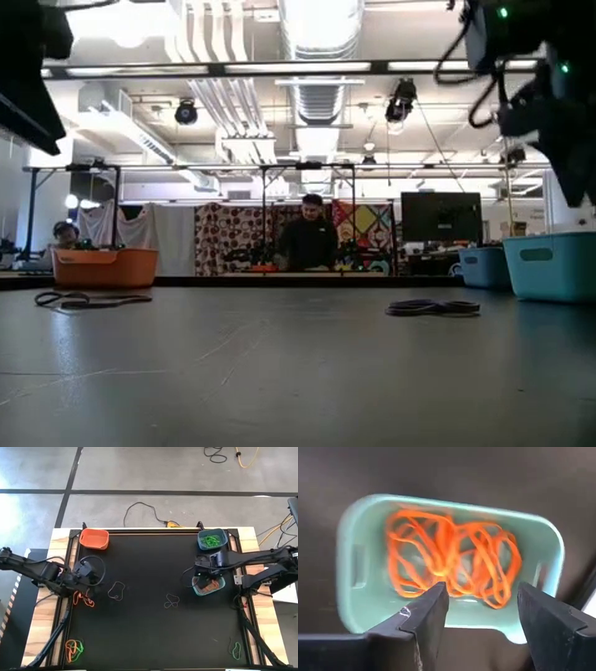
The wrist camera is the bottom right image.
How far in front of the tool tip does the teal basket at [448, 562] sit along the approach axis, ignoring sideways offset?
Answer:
0.068 m
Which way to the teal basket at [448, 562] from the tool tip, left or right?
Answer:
Left
